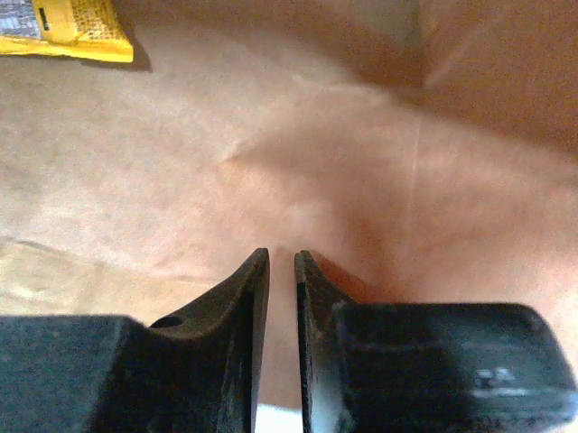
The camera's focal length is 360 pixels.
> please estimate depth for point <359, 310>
Estimated at 0.035 metres.
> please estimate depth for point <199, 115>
Estimated at 0.214 metres.
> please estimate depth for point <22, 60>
Estimated at 0.187 metres.
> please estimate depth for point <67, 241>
Estimated at 0.186 metres.
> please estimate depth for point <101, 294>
Estimated at 0.189 metres.
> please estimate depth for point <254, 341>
Estimated at 0.109 metres.
